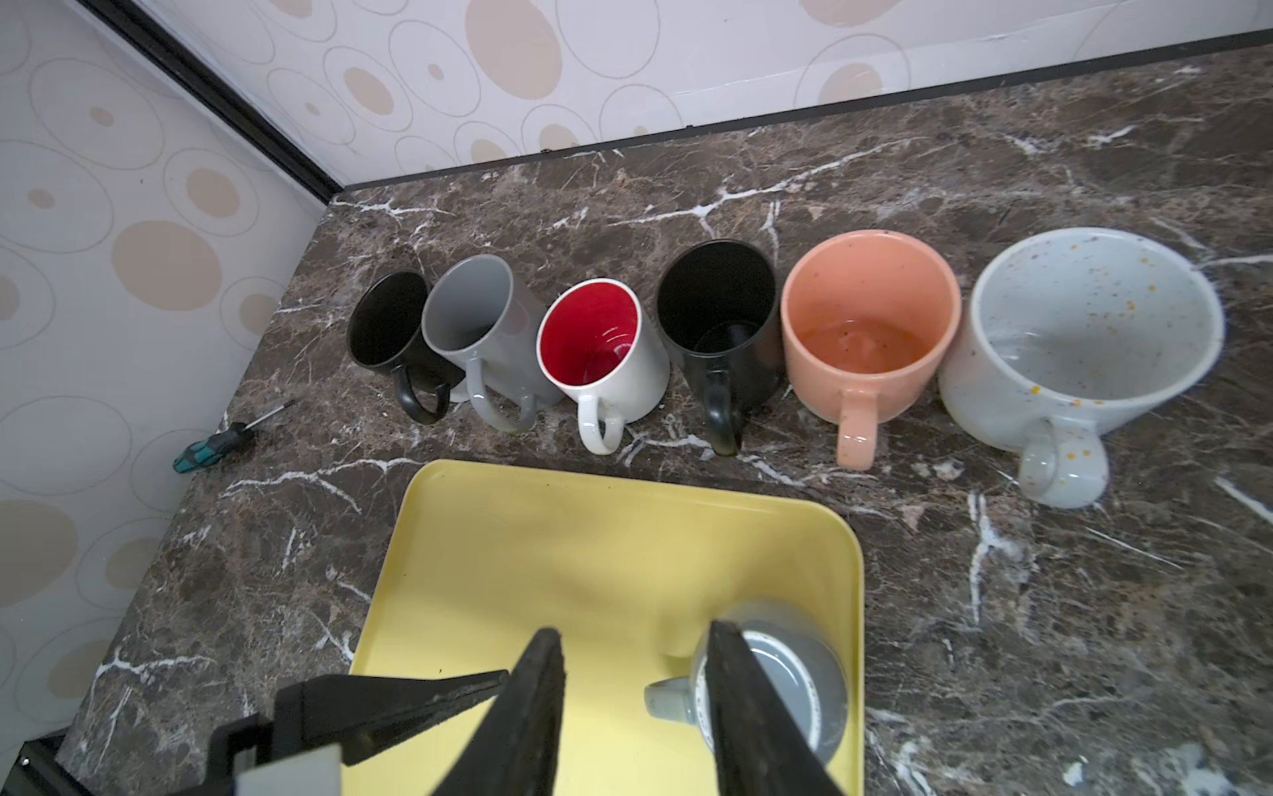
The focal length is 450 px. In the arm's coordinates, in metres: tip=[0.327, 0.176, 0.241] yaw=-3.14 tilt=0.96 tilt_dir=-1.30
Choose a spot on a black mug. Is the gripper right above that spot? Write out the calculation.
Black mug: at (718, 296)
Going straight down, the gripper lands at: (755, 628)
Offset right in the picture ≈ 0.003 m
Offset up in the picture ≈ 0.212 m
Picture right, in the arm's axes = (cos(yaw), sin(yaw)) = (cos(-3.14), sin(-3.14)) = (-1.000, -0.002)
Picture up, in the arm's axes = (-sin(yaw), cos(yaw)) = (0.002, -1.000)
Move = offset right × picture right + offset up × picture up = 0.003 × (-1.000, -0.002) + 0.212 × (0.002, -1.000) = (-0.003, -0.212) m
Goal = tip + move = (0.327, 0.176) + (-0.003, -0.212) = (0.324, -0.036) m
Length of the move = √((-0.003)² + (-0.212)²) = 0.212 m
Lined up (within 0.02 m)? 0.212 ≥ 0.02, so no
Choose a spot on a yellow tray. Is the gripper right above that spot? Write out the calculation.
Yellow tray: at (612, 559)
Going straight down, the gripper lands at: (755, 628)
Offset right in the picture ≈ -0.100 m
Offset up in the picture ≈ 0.044 m
Picture right, in the arm's axes = (cos(yaw), sin(yaw)) = (cos(-3.14), sin(-3.14)) = (-1.000, -0.002)
Picture up, in the arm's axes = (-sin(yaw), cos(yaw)) = (0.002, -1.000)
Move = offset right × picture right + offset up × picture up = -0.100 × (-1.000, -0.002) + 0.044 × (0.002, -1.000) = (0.100, -0.044) m
Goal = tip + move = (0.327, 0.176) + (0.100, -0.044) = (0.427, 0.132) m
Length of the move = √(0.100² + (-0.044)²) = 0.109 m
Lined up (within 0.02 m)? 0.109 ≥ 0.02, so no
